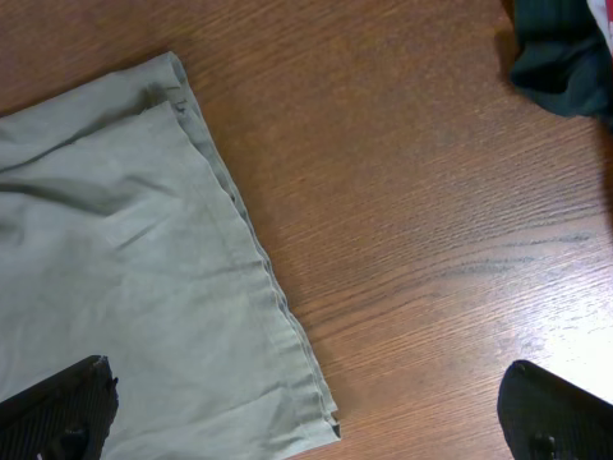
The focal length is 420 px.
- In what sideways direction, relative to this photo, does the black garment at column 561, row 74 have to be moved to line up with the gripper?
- left
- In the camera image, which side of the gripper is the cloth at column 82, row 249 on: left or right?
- left
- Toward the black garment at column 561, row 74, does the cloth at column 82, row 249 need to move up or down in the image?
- up
